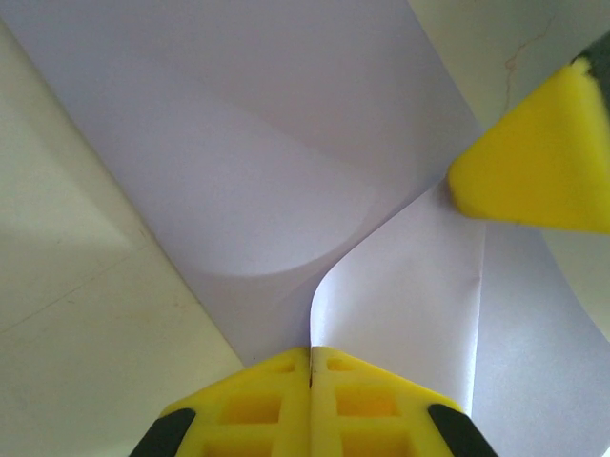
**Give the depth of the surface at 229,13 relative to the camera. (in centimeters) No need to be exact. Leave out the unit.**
10

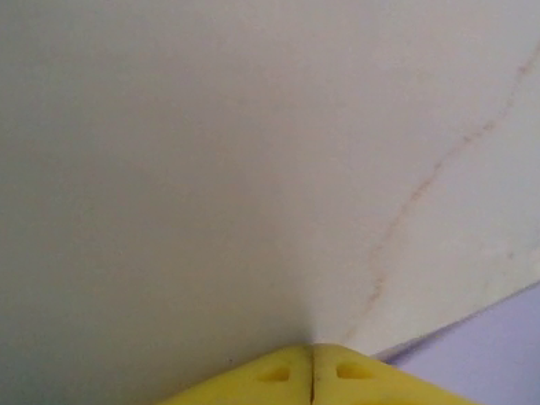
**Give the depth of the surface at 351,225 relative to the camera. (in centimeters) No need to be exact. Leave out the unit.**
9

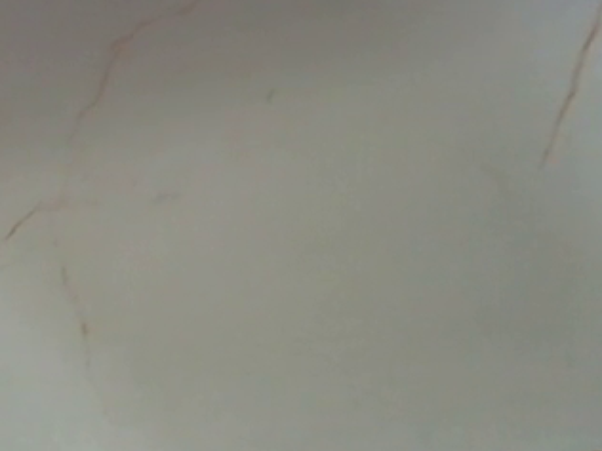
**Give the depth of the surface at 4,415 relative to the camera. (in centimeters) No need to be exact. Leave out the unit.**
21

